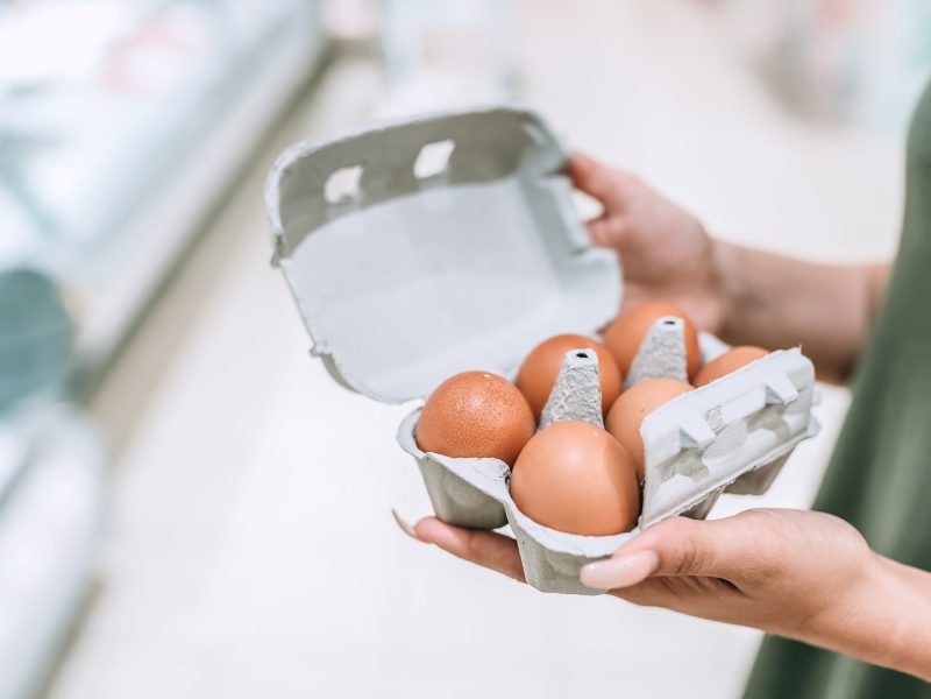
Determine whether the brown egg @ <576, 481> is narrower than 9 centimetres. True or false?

True

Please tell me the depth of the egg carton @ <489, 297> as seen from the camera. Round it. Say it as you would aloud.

Forty-nine centimetres

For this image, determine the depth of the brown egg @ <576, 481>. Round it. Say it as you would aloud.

Thirty-nine centimetres

